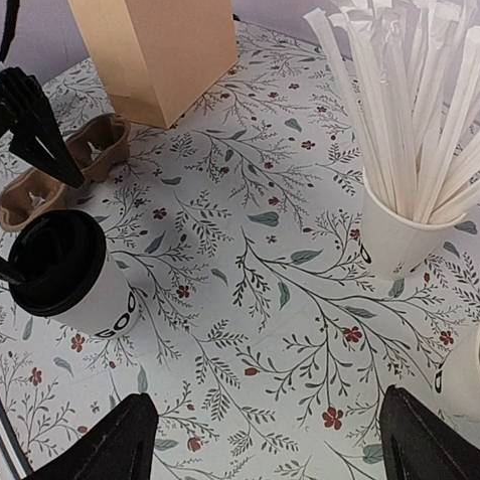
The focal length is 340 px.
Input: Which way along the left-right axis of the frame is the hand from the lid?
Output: Right.
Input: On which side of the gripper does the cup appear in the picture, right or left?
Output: Right.
